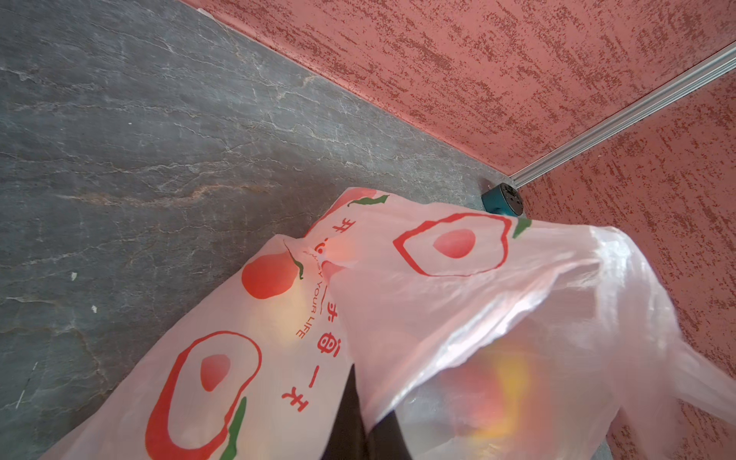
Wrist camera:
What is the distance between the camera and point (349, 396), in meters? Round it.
0.08 m
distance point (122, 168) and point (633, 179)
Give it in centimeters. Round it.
98 cm
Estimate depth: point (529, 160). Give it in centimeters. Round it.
80 cm
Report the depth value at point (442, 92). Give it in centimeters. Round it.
55 cm
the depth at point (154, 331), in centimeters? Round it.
22 cm
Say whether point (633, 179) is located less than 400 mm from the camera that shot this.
No
